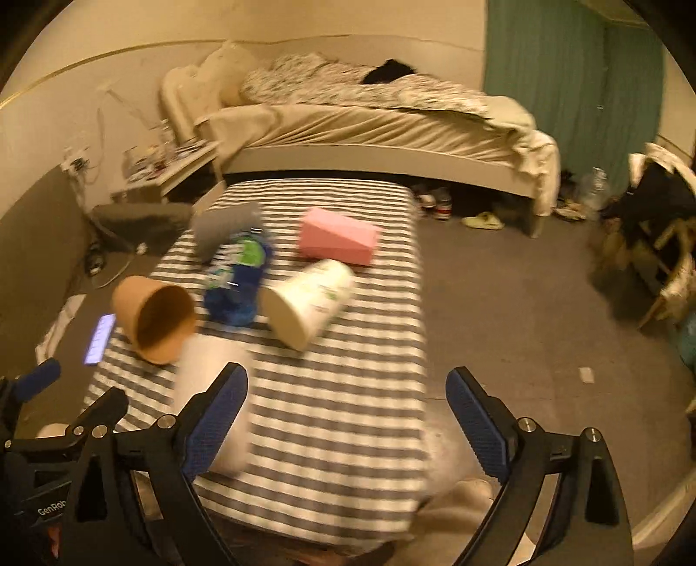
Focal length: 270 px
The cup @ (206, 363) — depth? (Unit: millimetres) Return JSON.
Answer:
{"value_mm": 180}
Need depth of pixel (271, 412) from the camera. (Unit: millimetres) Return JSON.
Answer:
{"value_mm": 219}
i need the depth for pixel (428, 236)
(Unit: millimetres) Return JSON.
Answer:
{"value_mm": 1263}
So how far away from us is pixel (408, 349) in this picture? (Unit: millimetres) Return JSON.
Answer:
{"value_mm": 263}
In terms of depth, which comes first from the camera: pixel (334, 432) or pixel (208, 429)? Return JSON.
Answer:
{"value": "pixel (208, 429)"}
